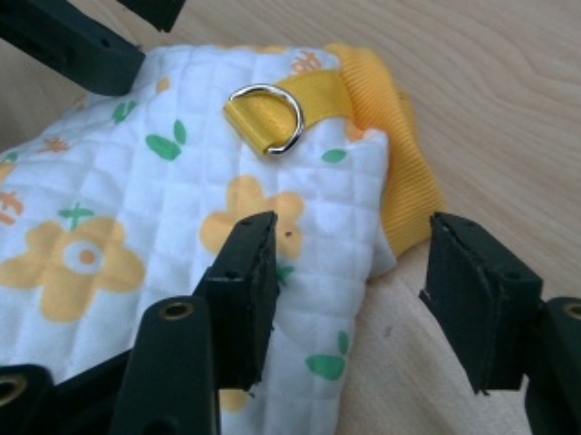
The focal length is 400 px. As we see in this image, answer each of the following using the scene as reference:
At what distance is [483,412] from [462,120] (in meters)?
0.12

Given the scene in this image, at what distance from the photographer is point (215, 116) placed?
12.0cm

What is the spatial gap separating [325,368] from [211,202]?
0.185ft

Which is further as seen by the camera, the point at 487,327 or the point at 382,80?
the point at 382,80

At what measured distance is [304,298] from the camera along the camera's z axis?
0.358 ft

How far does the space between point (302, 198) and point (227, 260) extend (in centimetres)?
4.4

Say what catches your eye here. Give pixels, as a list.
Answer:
- metal D-ring (276,118)

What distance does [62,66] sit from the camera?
0.13 meters

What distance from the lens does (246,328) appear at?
0.07 m

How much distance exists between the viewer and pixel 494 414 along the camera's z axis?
117 mm

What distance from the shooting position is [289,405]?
0.347ft

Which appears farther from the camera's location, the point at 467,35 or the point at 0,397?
the point at 467,35

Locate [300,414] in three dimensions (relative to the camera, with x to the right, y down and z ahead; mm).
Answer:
(3, 53, 106)

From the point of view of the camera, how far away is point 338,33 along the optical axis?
22.1 centimetres

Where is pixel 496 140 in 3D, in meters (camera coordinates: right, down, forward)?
(0.090, -0.034, 0.165)

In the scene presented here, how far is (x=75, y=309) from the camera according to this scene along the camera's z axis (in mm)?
96

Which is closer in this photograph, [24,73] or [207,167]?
[207,167]

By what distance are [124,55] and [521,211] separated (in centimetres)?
15.2
